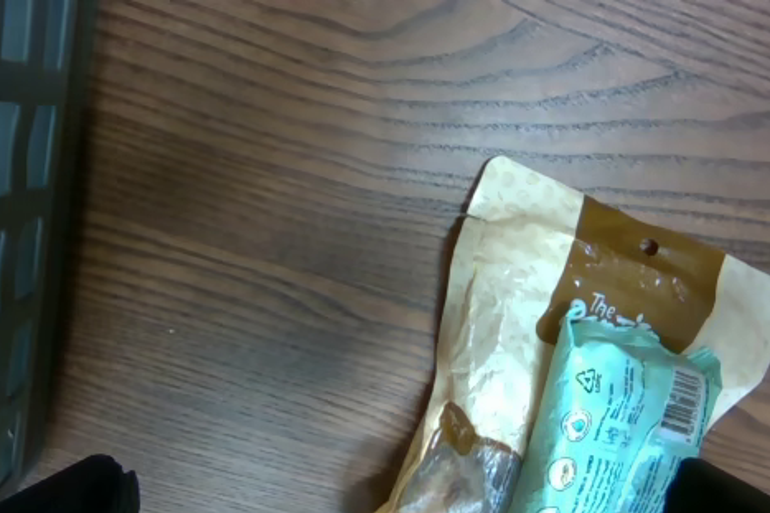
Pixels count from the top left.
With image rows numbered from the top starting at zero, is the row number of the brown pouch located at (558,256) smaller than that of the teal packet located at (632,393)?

Yes

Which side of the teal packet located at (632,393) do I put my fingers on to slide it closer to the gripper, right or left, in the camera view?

Right

